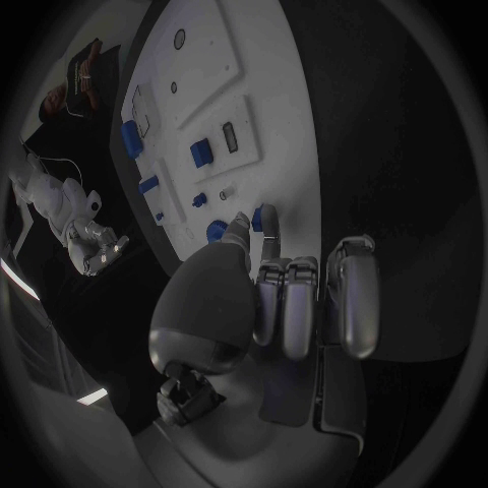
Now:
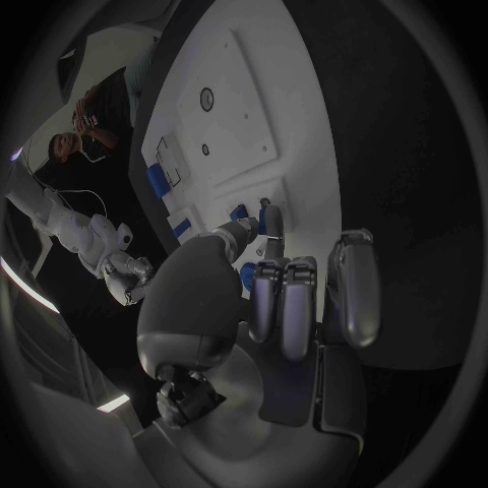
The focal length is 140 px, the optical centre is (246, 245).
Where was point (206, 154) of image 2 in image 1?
[174, 91]
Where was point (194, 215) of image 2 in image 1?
[162, 169]
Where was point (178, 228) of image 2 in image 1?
[144, 184]
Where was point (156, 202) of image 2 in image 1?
[130, 167]
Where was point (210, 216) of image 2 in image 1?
[178, 167]
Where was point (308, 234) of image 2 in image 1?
[277, 164]
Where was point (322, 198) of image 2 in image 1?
[291, 114]
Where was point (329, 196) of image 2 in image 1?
[299, 110]
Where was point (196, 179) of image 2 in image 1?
[166, 127]
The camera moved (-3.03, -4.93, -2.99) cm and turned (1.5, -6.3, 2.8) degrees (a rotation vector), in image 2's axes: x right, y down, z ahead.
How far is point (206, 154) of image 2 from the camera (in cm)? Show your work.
Same point in image 1: (174, 91)
Lens distortion: too large to triangulate
Depth ≈ 16.0 cm
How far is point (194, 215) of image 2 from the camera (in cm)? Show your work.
Same point in image 1: (162, 169)
Lens distortion: too large to triangulate
Depth ≈ 25.4 cm
